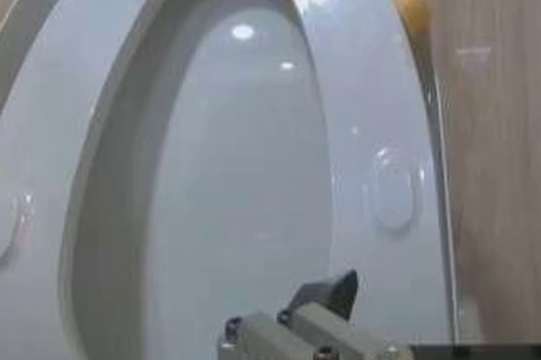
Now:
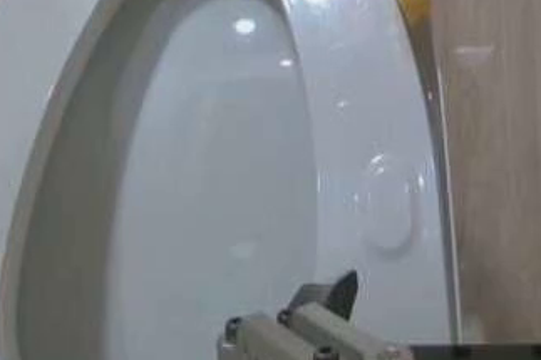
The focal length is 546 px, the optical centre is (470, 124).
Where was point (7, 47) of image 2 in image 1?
[59, 56]
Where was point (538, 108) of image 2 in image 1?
[530, 106]
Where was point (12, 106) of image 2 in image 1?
[65, 107]
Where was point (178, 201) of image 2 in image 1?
[207, 191]
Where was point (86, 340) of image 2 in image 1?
[128, 312]
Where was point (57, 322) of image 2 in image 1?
[105, 295]
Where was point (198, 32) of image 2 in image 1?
[223, 41]
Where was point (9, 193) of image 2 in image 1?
[65, 183]
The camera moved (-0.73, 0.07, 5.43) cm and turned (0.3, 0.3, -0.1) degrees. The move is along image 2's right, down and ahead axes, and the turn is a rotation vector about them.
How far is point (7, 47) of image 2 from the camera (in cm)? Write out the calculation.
In image 1: (59, 56)
Lens distortion: small, but non-square pixels can throw off triangulation
Estimated depth ≈ 38.6 cm
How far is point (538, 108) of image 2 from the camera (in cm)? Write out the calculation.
In image 1: (530, 106)
Lens distortion: small
Without the rotation = (530, 106) rotated by (-0.3, -0.3, 0.1) degrees = (527, 109)
Parallax in x = 527 - 538 = -11 px
Pixels from centre = 527 - 470 = 57 px
Depth = (focal length · move right - pixels from centre · move ahead) / parallax = (546 · (-0.73) - 57 · 5.43) / (-11) = (-398.58 - 309.51) / (-11) = -708.09 / (-11) = 64.4 cm
